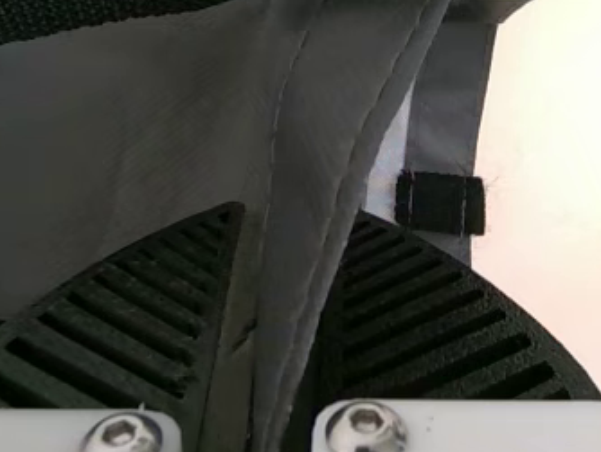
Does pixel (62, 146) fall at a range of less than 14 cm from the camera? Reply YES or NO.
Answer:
NO
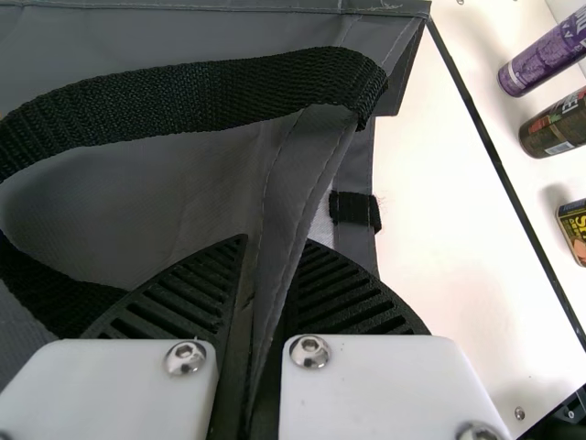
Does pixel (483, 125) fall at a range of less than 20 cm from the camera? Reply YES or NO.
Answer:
NO
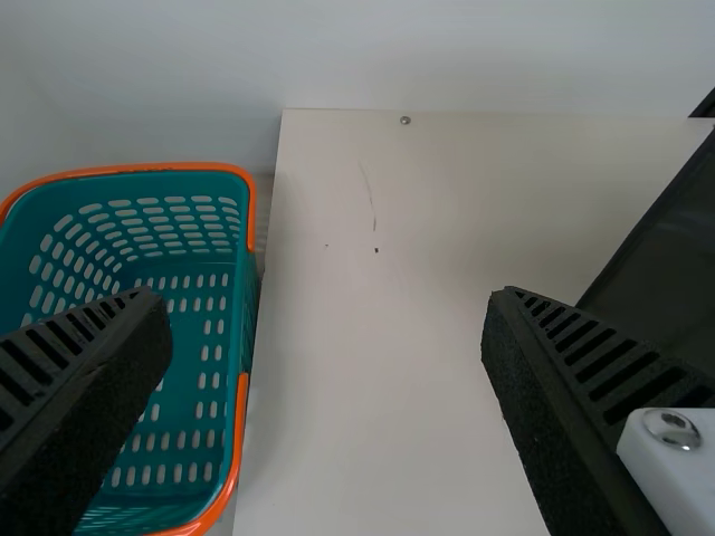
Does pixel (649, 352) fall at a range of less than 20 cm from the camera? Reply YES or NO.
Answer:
YES
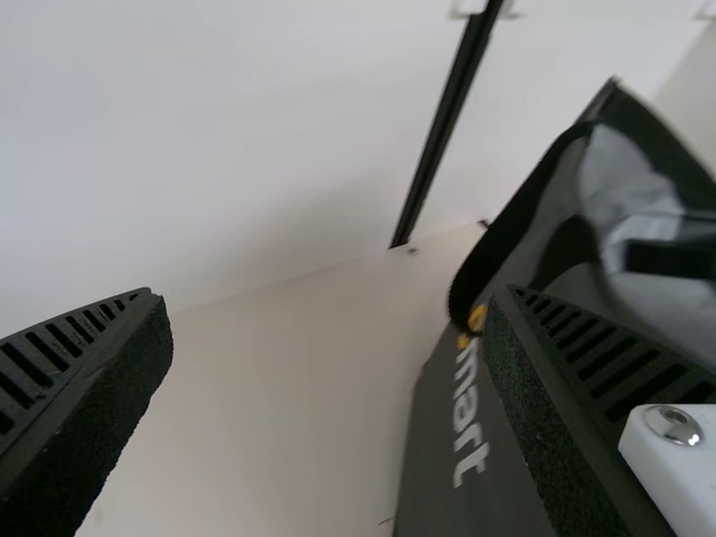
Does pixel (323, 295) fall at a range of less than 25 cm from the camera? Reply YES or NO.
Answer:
NO
